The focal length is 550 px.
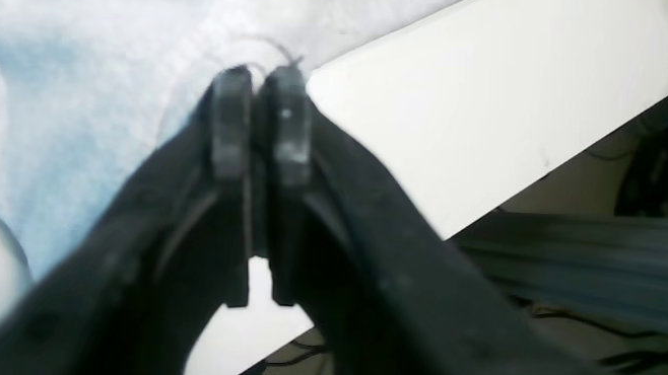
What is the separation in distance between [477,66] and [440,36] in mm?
31

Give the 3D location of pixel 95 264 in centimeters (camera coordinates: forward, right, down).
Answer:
(6.8, -3.0, 1.0)

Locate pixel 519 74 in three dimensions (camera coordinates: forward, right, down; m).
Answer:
(0.373, 0.119, -0.075)

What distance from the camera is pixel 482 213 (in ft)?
1.171

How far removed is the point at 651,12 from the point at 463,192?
8.13 inches

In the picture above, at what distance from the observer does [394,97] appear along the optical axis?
13.37 inches

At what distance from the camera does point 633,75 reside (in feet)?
1.340

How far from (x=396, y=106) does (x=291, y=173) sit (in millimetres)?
262

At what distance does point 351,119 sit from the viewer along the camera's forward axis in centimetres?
32.9

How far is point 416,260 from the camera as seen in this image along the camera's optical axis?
0.237 ft

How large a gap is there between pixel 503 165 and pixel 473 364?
1.053ft

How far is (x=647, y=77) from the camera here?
41.2 centimetres

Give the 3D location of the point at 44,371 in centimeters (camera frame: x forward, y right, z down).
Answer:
(5.4, -3.0, 1.9)

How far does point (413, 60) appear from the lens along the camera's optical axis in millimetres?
346

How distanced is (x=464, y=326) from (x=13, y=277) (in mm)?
256

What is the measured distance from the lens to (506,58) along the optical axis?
14.58 inches

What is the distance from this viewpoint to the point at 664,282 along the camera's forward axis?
388 mm
